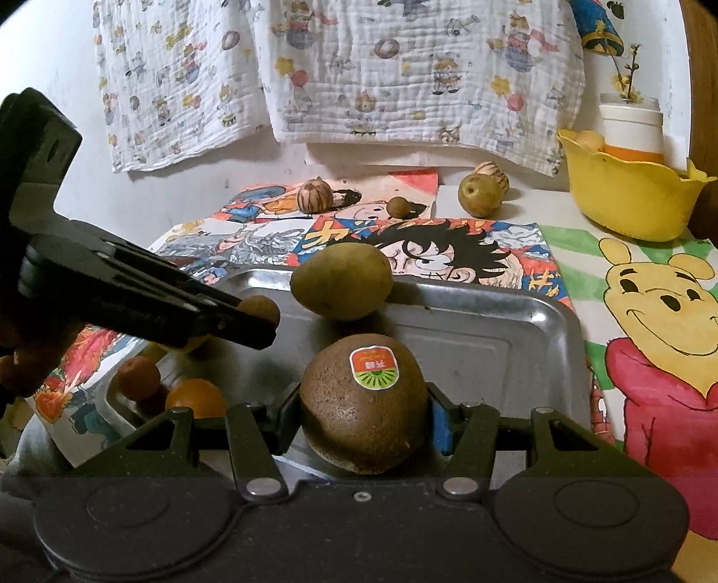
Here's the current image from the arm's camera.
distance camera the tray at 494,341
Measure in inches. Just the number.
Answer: 8.0
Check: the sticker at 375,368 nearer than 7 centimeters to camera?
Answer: No.
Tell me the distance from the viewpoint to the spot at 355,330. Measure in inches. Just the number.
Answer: 9.2
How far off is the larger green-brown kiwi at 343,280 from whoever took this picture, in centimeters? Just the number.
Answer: 21.1
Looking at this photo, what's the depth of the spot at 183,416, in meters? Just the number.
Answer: 0.080
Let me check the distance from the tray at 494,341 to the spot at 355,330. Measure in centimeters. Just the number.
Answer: 9.5
